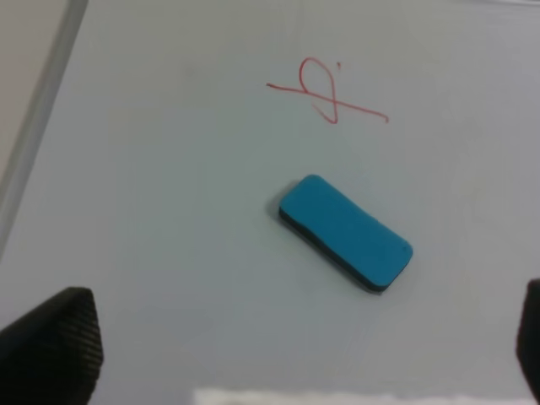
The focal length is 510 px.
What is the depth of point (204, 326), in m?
0.384
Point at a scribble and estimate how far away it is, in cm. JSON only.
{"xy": [325, 92], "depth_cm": 48.3}
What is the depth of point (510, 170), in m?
0.466
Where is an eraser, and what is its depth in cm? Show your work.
Position in the image: (346, 234)
Opposite edges: (291, 188), (398, 274)
Apparent size = √((398 - 291)² + (274 - 188)²) = 137 px
Physical size ≈ 10.8 cm
Distance from the camera = focal length · physical size / apparent size = 510 · 10.8 / 137 = 40.2 cm
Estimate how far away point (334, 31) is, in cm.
51.6
